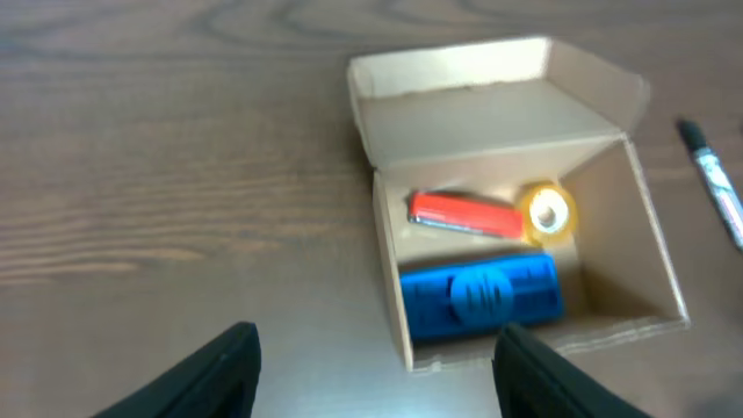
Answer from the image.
If this photo were rotated 90 degrees clockwise, would the tape roll end up nearer the bottom or top? Format: JSON Answer: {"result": "bottom"}
Suppose the image is mirrored top-to-bottom; is the blue magnetic whiteboard duster then positioned higher in it than the tape roll? Format: JSON Answer: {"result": "yes"}
